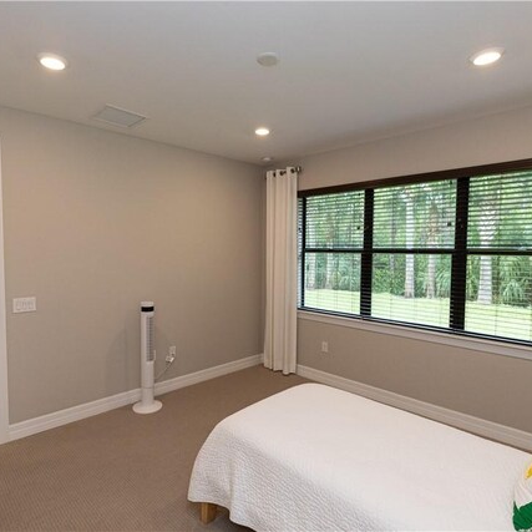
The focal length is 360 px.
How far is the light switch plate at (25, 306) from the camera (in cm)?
291.8
